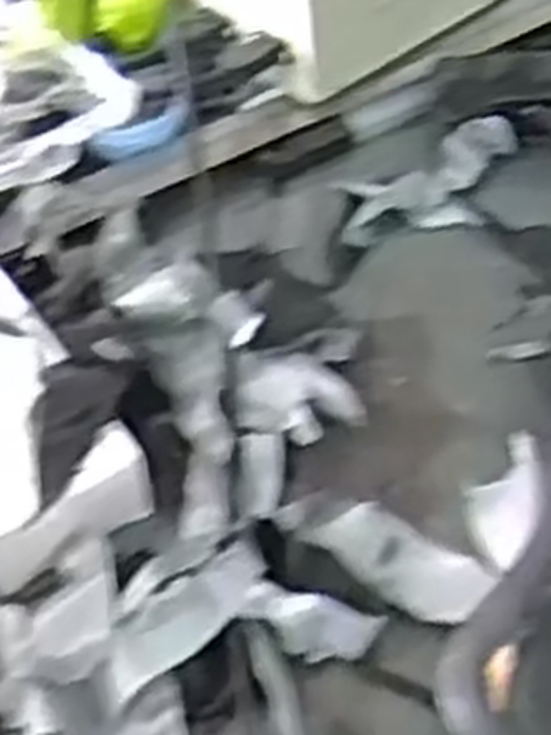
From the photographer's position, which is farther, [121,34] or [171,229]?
[121,34]

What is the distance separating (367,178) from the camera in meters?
0.623

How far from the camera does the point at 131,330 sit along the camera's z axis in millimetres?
553

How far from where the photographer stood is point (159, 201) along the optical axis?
0.604 metres

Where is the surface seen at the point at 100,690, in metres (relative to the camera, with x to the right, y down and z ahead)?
(-0.056, 0.102, 0.446)

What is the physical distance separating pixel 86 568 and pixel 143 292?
13.4cm

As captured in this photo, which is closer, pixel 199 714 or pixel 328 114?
pixel 199 714

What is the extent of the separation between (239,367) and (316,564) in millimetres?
99

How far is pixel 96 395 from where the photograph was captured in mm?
497

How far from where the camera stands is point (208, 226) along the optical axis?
0.596 meters

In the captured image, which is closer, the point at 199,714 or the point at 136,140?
the point at 199,714

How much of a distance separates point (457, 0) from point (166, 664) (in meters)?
0.391

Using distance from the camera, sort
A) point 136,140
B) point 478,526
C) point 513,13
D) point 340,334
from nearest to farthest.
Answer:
point 478,526 → point 340,334 → point 136,140 → point 513,13

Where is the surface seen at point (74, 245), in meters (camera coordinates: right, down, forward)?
(-0.090, -0.054, 0.596)

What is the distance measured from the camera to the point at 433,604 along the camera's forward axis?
474mm

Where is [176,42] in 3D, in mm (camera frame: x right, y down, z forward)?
(-47, -154, 625)

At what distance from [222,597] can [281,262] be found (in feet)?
0.598

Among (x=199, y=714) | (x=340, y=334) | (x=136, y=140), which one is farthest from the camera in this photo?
(x=136, y=140)

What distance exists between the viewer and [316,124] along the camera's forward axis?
64.7cm

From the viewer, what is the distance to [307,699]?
1.518 feet

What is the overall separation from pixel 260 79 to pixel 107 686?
0.315 metres

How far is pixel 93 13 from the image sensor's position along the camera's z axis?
68.0cm

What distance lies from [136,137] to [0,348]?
13.9 cm
